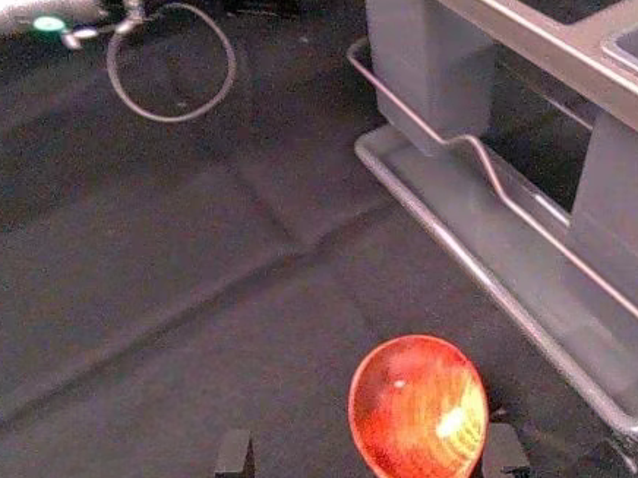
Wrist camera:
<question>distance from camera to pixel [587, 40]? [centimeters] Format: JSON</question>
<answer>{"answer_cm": 17.9}</answer>
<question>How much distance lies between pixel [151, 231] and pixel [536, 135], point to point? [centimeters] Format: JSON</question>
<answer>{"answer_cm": 26.7}</answer>
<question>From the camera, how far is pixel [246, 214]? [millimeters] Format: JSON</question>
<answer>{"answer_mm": 384}</answer>
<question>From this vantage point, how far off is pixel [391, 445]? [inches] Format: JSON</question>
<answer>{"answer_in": 10.4}</answer>
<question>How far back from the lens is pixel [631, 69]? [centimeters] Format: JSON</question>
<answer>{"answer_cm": 16.6}</answer>
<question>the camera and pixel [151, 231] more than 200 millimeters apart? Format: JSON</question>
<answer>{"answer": true}</answer>
